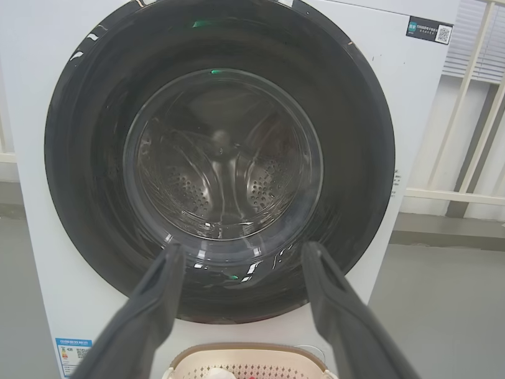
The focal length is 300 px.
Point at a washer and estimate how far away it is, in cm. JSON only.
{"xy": [219, 105], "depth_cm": 43.3}
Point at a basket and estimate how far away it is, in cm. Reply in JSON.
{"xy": [268, 362], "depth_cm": 56.4}
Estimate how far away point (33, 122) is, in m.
0.404
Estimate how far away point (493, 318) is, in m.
0.909
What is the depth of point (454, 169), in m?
1.499
